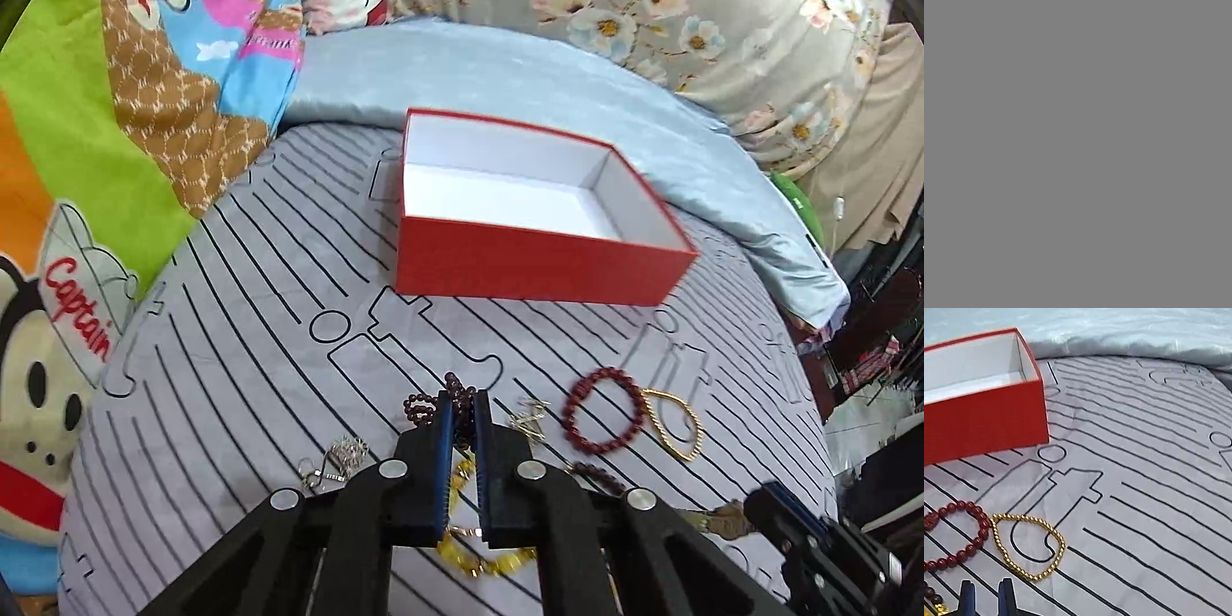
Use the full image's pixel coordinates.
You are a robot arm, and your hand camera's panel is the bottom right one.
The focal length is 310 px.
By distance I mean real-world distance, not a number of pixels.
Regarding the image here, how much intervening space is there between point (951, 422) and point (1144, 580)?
0.197 meters

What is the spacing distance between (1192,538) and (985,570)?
0.150m

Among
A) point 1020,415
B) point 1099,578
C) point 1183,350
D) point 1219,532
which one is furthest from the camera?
point 1183,350

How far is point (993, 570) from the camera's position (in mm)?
194

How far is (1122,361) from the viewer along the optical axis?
0.444 metres

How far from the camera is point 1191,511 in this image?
0.232m

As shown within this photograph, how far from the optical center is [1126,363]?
1.435ft

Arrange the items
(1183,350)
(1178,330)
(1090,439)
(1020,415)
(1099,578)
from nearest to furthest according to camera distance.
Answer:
(1099,578) → (1020,415) → (1090,439) → (1183,350) → (1178,330)

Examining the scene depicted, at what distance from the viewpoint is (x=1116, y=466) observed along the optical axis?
0.270 meters

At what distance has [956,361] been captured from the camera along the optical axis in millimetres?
382

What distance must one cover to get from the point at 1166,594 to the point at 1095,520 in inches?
2.97

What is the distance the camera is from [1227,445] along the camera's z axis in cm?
29.6

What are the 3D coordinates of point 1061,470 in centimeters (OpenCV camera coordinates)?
(-1.4, 0.7, 26.6)

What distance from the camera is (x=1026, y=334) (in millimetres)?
451

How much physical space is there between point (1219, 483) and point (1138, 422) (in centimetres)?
10.5

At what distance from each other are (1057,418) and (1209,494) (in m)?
0.169

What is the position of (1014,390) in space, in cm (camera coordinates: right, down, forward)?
(-5.0, -6.0, 25.1)

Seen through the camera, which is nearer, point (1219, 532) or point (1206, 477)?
point (1219, 532)

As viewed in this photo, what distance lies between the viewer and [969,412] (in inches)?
9.88

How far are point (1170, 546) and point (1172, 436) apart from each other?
127mm

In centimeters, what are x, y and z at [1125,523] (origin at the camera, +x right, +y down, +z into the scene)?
(3.6, 4.3, 22.5)

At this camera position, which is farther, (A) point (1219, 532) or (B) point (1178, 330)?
(B) point (1178, 330)

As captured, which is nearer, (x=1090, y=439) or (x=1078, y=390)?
(x=1090, y=439)
